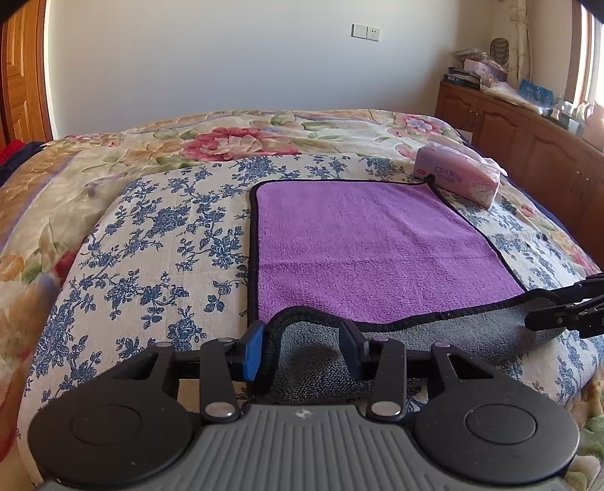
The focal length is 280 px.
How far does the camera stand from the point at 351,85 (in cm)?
139.8

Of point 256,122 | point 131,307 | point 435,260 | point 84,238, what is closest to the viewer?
point 131,307

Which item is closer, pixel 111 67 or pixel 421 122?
pixel 421 122

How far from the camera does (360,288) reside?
23.0cm

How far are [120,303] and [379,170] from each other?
0.440 metres

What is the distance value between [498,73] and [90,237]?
198.3 cm

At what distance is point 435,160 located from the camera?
418 mm

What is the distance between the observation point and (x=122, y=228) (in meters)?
0.284

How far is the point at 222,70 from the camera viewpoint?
1.206 metres

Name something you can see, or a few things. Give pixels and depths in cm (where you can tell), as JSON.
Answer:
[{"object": "grey underside", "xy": [434, 336]}, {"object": "pink tissue pack", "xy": [459, 181], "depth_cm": 40.7}, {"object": "purple towel", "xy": [370, 246], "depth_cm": 27.7}, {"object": "blue-flowered cover", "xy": [159, 242], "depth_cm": 26.7}]

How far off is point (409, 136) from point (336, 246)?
677 mm

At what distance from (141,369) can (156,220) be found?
0.874 ft

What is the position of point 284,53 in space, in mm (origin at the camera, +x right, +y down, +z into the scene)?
(-114, -1126, 1214)

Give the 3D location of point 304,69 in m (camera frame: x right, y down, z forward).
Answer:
(-0.001, -1.064, 1.294)

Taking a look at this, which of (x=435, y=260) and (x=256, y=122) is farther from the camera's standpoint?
(x=256, y=122)

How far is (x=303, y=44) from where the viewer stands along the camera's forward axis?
1.191m

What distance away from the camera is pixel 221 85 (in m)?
1.264

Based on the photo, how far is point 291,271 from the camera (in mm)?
240
